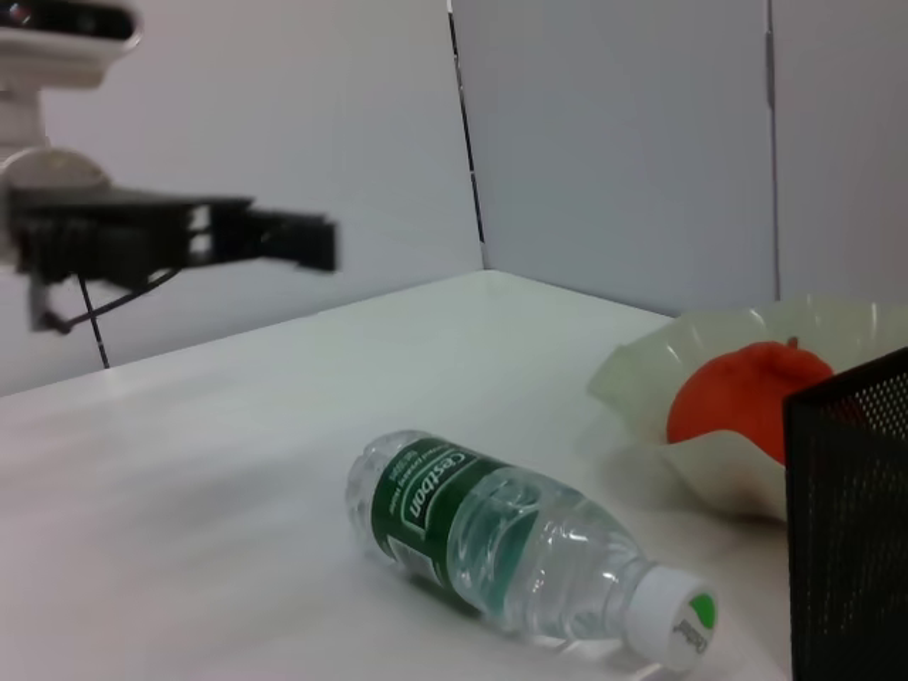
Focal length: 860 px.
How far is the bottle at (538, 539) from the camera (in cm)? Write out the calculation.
Real span ≈ 5.8 cm
Endpoints: (497, 622), (565, 486)
Span in pixels = sqrt((565 - 497)^2 + (622 - 486)^2) = 152 px
Depth = focal length * real span / span in pixels = 860 * 5.8 / 152 = 32.8 cm
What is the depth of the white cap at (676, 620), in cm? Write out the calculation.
Real span ≈ 3.1 cm
Endpoints: (632, 598), (711, 637)
Span in pixels = sqrt((711 - 632)^2 + (637 - 598)^2) = 88 px
Depth = focal length * real span / span in pixels = 860 * 3.1 / 88 = 30.3 cm
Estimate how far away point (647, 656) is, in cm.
29.4
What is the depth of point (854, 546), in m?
0.26
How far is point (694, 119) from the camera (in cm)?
62.1
